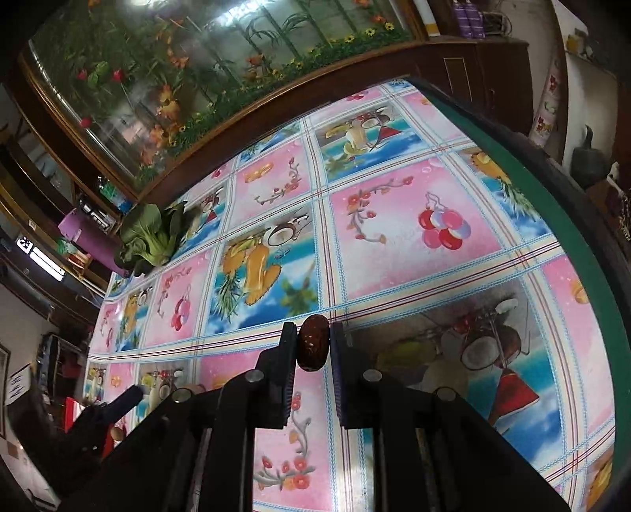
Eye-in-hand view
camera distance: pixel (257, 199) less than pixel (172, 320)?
No

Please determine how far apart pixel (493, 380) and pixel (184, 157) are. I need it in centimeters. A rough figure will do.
135

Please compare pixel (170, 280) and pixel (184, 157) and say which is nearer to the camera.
pixel (170, 280)

